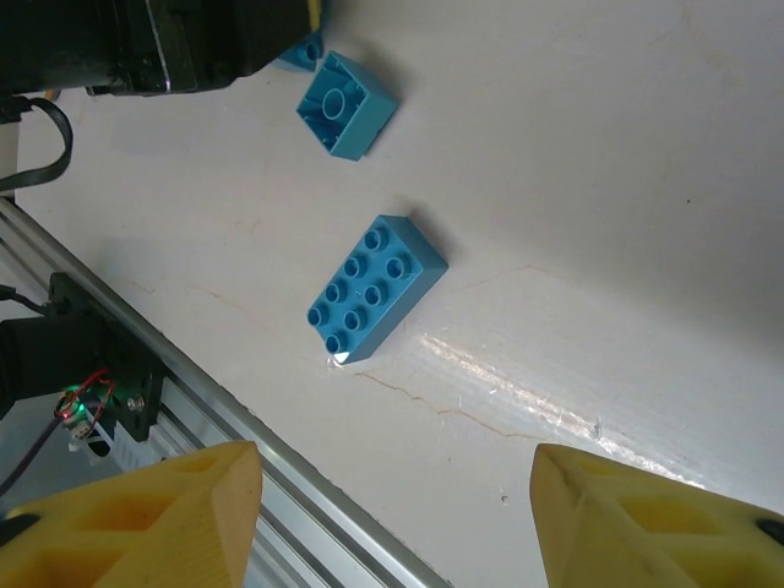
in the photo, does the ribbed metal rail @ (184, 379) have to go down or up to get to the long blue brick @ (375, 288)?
up
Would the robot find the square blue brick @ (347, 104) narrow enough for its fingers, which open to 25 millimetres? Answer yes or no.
no
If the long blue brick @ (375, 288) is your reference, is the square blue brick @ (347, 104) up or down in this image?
up
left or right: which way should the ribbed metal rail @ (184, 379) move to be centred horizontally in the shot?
right
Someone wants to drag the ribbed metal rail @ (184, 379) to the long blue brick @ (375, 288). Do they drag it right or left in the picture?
right
